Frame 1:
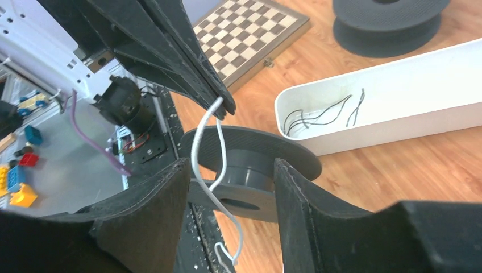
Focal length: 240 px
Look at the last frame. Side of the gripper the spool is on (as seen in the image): right
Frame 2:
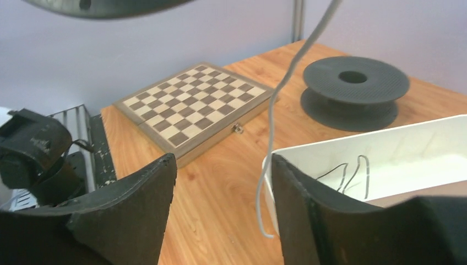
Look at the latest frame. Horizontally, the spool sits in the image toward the right.
